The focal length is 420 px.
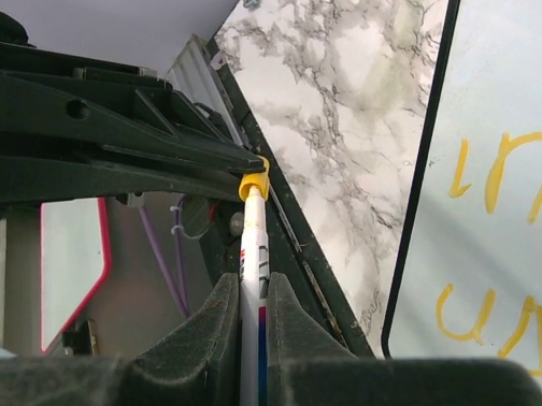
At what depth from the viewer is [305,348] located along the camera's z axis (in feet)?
0.27

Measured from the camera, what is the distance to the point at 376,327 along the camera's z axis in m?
0.35

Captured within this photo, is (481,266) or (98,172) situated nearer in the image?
(98,172)

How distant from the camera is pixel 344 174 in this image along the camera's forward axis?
41.5 centimetres

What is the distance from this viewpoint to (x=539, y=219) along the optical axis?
0.19 meters

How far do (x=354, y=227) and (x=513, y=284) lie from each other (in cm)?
19.1

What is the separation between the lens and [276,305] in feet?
0.36

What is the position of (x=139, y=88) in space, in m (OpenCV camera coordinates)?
(-0.067, -0.058, 0.219)

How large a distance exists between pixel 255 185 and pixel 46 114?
9.1 cm

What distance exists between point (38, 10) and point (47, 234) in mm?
518

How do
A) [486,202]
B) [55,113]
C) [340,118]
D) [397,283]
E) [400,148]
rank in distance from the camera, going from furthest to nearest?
[340,118]
[400,148]
[397,283]
[486,202]
[55,113]

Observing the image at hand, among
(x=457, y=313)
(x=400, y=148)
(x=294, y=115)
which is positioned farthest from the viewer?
(x=294, y=115)

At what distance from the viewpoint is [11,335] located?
6.008 ft

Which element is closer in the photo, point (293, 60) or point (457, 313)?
point (457, 313)

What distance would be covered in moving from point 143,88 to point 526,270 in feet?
0.69

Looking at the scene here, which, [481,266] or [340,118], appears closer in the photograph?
[481,266]

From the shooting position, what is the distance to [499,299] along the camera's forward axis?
0.21 metres

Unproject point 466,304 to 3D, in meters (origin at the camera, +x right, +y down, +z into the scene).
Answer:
(0.109, 0.056, 0.230)

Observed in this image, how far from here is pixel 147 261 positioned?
0.64 m

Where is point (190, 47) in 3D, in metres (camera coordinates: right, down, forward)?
(-0.133, -0.258, 0.716)

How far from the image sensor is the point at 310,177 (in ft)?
1.47

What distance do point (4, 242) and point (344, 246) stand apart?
2258 millimetres

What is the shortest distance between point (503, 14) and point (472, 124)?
4.8 centimetres
